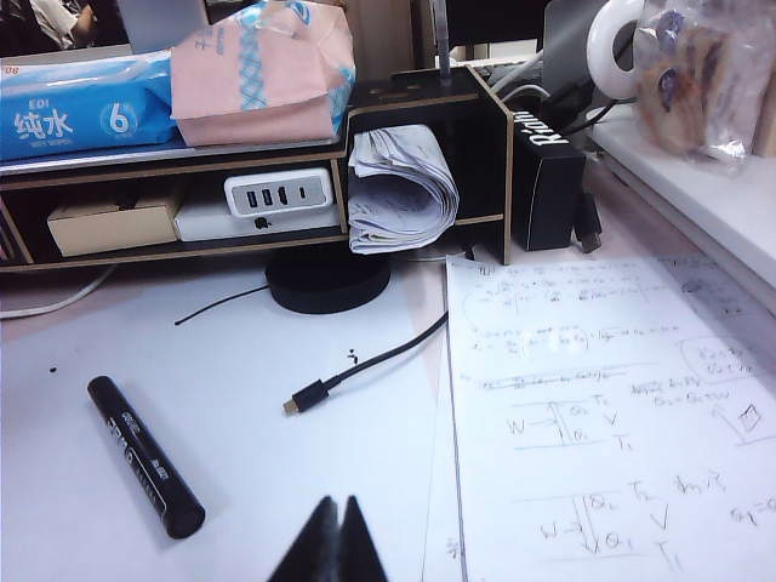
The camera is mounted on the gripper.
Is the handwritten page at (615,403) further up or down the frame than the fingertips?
Up.

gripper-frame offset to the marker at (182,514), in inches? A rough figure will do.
Left by 4in, down by 5in and forward by 4in.

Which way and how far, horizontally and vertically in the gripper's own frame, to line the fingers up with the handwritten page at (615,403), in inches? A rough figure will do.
Right by 5in and down by 5in.

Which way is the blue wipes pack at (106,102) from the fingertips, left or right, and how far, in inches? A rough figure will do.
Left by 8in.

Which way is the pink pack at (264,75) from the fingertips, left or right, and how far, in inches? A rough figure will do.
Left by 3in.

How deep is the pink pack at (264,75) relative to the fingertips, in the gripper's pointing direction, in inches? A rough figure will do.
Roughly 13in.

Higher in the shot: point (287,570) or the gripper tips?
The gripper tips.

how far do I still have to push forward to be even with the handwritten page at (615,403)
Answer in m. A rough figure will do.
Roughly 0.17m.

